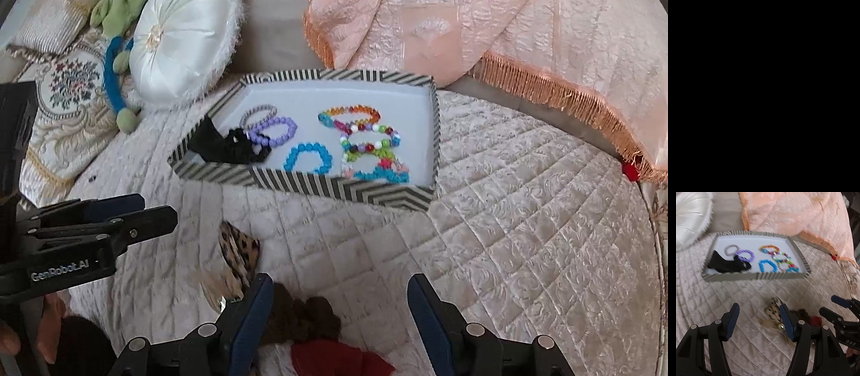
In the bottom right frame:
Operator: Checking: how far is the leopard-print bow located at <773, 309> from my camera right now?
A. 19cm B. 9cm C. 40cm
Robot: A. 19cm
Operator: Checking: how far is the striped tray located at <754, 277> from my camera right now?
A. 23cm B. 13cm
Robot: A. 23cm
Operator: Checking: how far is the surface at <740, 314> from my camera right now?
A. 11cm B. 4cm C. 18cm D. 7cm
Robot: C. 18cm
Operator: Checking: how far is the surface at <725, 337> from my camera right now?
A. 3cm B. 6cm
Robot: B. 6cm
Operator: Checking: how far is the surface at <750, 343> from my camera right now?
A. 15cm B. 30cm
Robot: A. 15cm
